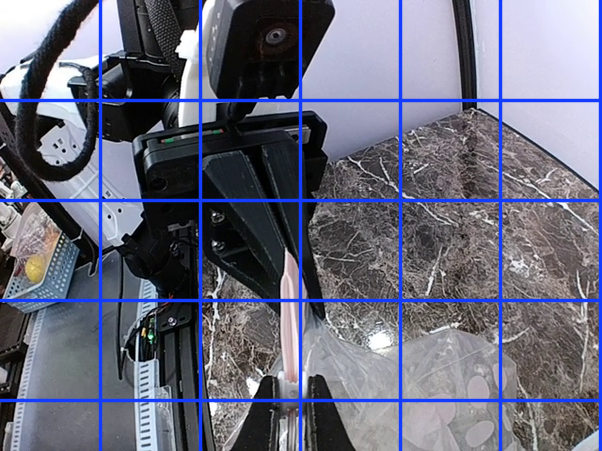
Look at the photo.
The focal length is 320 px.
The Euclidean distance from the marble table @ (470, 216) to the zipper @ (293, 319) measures 444 millimeters.
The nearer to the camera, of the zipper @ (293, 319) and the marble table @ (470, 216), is the zipper.
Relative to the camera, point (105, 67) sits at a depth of 222 millimeters.
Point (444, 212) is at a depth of 475 millimeters.
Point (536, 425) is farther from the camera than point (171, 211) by 76 millimeters.
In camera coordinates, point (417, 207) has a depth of 503 millimeters.
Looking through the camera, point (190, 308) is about 493 millimeters away.
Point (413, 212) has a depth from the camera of 497 millimeters.
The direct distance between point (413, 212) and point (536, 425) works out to 363 millimeters.
